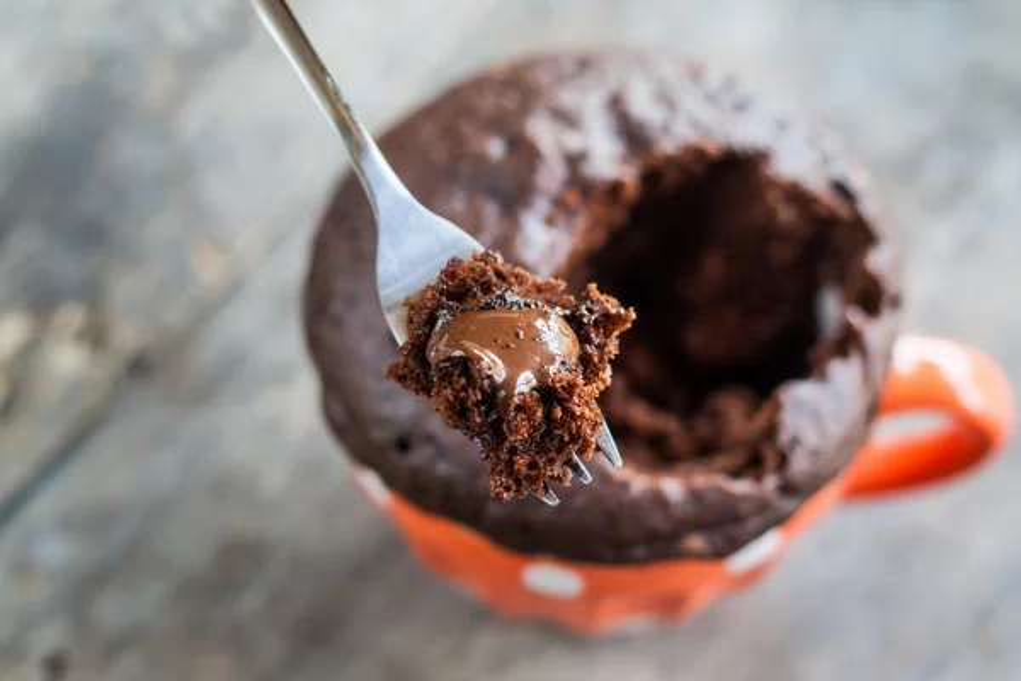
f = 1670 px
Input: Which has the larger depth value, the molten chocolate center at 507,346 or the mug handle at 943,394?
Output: mug handle
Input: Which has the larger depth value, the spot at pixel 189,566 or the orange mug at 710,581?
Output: spot at pixel 189,566
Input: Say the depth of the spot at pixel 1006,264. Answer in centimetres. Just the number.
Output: 34.1
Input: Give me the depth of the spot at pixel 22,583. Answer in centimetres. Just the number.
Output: 31.4
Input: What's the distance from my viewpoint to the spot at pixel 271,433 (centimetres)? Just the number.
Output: 32.7
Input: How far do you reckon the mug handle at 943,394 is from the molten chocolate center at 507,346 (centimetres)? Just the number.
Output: 8.8
